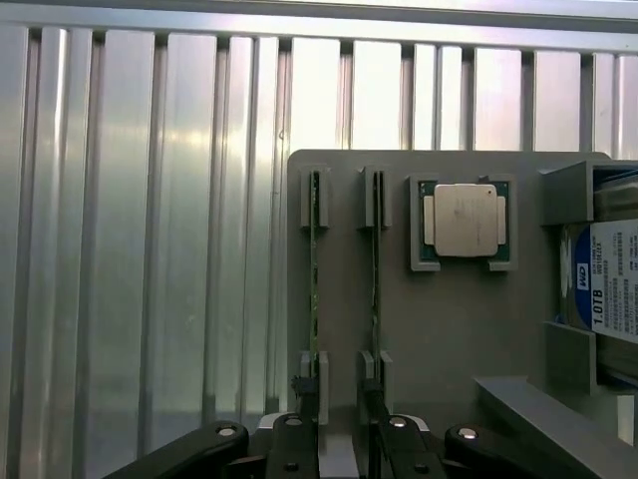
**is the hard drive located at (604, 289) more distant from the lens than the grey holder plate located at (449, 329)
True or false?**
false

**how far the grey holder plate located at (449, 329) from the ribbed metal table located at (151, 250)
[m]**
0.192 m

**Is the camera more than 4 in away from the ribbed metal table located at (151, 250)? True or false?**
true

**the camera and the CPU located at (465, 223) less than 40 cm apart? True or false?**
true

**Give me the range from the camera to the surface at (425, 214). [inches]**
9.1 in

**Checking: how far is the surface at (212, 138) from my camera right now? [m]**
0.250 m

